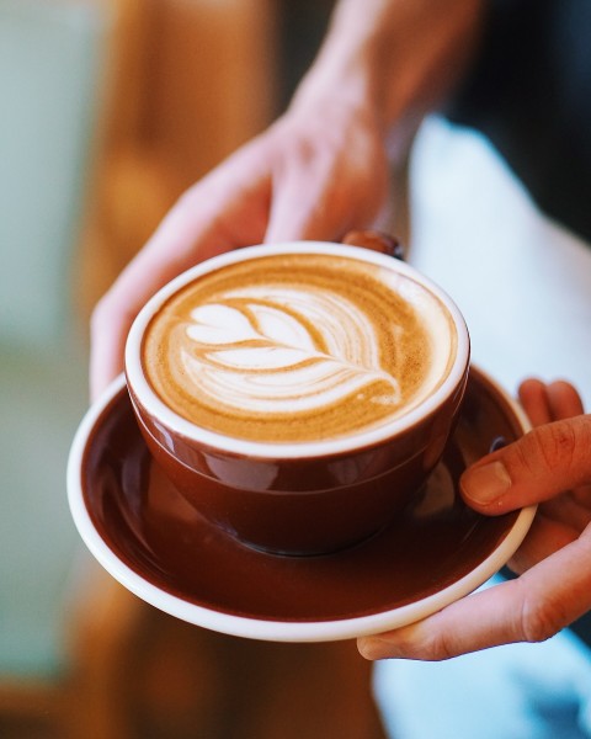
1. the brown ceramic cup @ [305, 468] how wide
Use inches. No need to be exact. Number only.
3
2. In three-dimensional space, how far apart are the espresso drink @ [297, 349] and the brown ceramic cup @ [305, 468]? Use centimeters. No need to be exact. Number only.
5
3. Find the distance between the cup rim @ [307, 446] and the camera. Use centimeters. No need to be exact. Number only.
34
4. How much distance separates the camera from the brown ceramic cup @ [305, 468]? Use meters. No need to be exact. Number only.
0.34
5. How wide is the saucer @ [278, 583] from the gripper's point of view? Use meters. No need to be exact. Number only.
0.13
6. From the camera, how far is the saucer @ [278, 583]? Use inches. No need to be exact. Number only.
14
